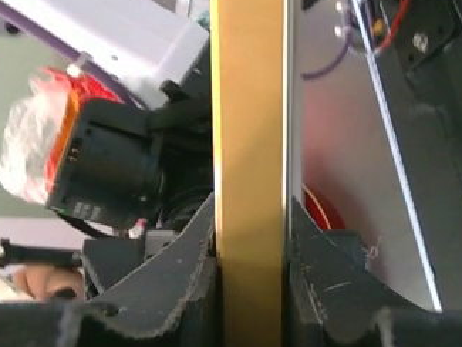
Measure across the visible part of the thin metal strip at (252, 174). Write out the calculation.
Actual span: about 1.3 cm
Edge pixels: (215, 174), (292, 174)
Span in pixels = 292 - 215 = 77 px
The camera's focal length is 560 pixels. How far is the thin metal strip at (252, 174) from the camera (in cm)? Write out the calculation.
Depth = focal length * actual span / span in pixels = 560 * 1.3 / 77 = 9.5 cm
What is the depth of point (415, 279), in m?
0.476
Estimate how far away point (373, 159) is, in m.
0.546
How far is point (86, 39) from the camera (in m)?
0.350
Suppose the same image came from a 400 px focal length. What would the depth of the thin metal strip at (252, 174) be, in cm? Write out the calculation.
Depth = focal length * actual span / span in pixels = 400 * 1.3 / 77 = 6.8 cm
